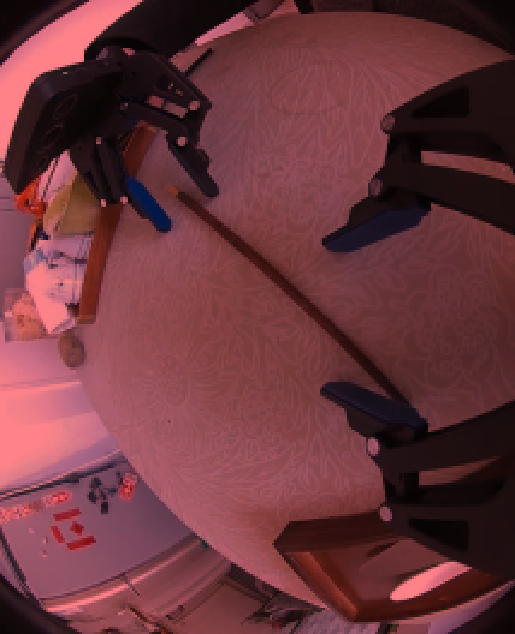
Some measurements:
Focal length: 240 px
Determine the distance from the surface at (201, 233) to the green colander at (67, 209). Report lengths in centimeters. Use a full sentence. The distance of the surface at (201, 233) from the green colander at (67, 209) is about 19.1cm.
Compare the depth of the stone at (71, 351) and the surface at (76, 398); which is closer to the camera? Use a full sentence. Of the stone at (71, 351) and the surface at (76, 398), the one in front from the camera's view is the stone at (71, 351).
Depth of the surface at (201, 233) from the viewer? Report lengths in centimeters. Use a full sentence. In camera coordinates, the surface at (201, 233) has a depth of 17.2cm.
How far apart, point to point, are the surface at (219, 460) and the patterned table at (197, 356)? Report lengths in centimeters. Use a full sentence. Measured point to point, the surface at (219, 460) and the patterned table at (197, 356) are 8.7cm apart.
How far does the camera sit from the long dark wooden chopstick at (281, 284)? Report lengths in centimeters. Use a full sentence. The camera sees the long dark wooden chopstick at (281, 284) at a depth of 13.9cm.
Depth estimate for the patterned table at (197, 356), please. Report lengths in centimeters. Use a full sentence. The patterned table at (197, 356) appears at a camera distance of 17.6cm.
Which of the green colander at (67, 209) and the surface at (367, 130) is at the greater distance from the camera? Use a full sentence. Depth comparison of the green colander at (67, 209) and the surface at (367, 130): the farther is the green colander at (67, 209).
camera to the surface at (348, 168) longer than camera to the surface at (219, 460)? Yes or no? no
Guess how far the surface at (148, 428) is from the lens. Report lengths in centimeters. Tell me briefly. The surface at (148, 428) is at a depth of 22.3cm.
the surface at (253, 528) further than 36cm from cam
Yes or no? no
